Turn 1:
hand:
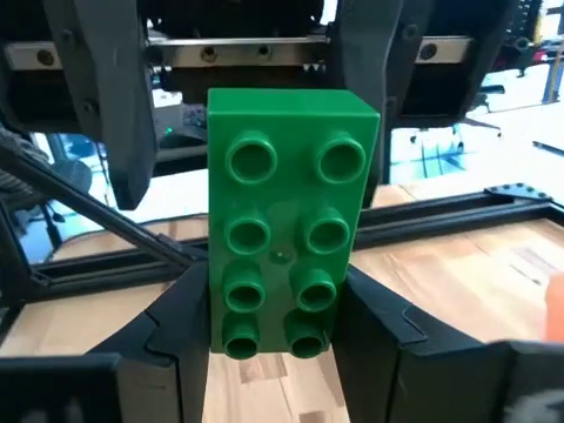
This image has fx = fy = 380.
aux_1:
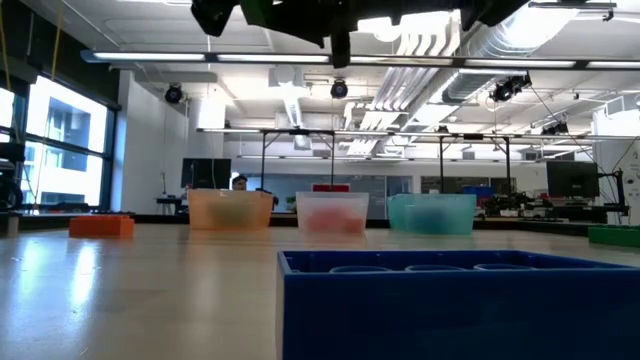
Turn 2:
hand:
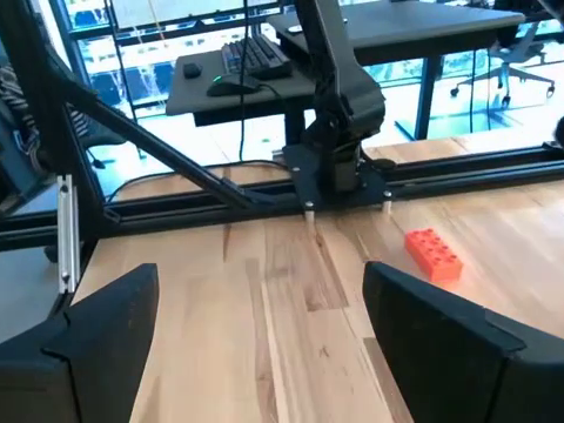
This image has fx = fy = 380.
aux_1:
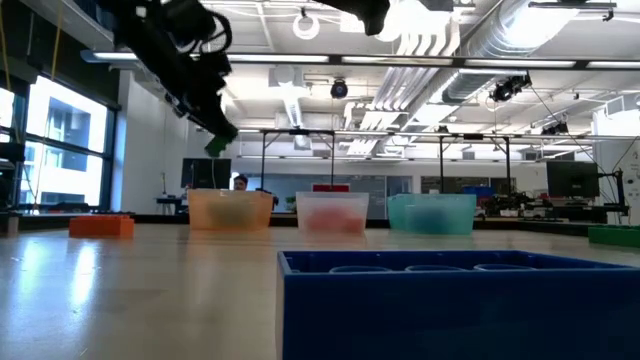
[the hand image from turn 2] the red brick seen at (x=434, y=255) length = 0.076 metres
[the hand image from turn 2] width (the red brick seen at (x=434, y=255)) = 0.041 metres
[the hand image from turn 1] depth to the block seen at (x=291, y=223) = 0.084 metres
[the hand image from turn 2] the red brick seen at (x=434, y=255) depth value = 0.410 metres
